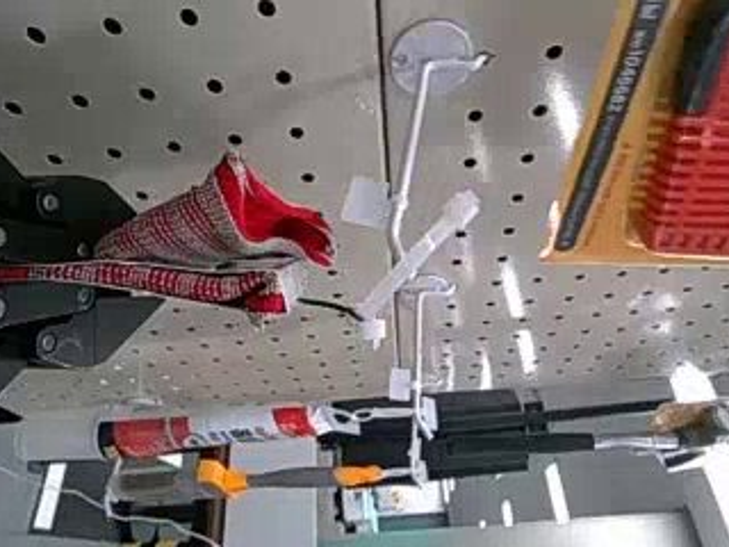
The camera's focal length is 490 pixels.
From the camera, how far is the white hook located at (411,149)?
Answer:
6.8 inches.
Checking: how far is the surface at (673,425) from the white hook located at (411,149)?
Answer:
16.0 inches.
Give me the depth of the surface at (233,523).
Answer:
44.6 inches.
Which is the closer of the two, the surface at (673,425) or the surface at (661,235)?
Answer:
The surface at (661,235).
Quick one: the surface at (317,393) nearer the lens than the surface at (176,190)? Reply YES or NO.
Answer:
NO.
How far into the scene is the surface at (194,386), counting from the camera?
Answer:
18.4 inches.
